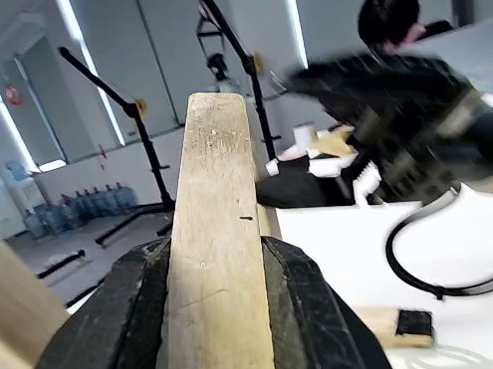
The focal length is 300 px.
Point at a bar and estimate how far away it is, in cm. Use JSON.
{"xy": [218, 188], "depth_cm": 11.1}
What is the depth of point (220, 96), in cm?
15.6
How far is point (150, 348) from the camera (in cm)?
7.0
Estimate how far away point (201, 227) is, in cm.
9.9
